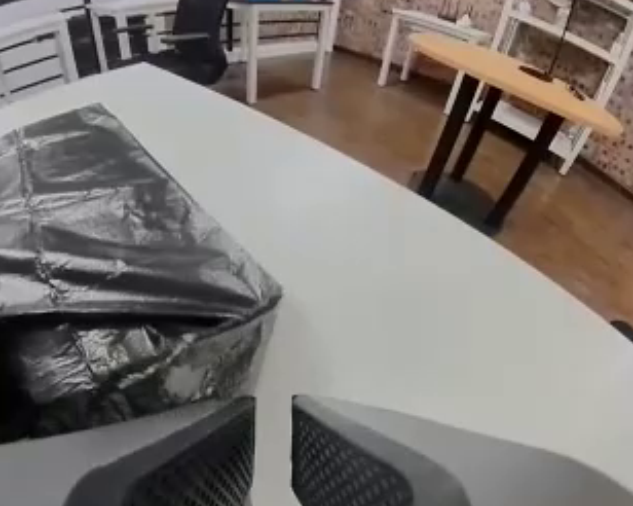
### I'm trying to figure out if the surface at 375,101 or the surface at 336,58 is closer to the camera. Which?
A: the surface at 336,58
B: the surface at 375,101
B

### What's the depth of the surface at 377,282 in this frame?
A: 0.1 meters
B: 0.2 meters
B

### From the camera, how far is the surface at 251,44?
A: 15.1 meters
B: 1.8 meters
C: 7.5 meters
D: 3.7 meters
B

### distance camera the surface at 539,299
A: 0.1 meters
B: 0.2 meters
C: 0.4 meters
B

### Which one's further back, the surface at 410,118 or the surface at 296,204?
A: the surface at 296,204
B: the surface at 410,118
B

### What's the 3D distance the surface at 251,44 to the surface at 336,58?
A: 1.3 meters
B: 1.9 meters
C: 4.5 meters
D: 2.9 meters
B

### Could you work out the distance between the surface at 375,101 and the surface at 296,204?
A: 9.9 meters
B: 1.4 meters
C: 2.7 meters
D: 5.2 meters
C

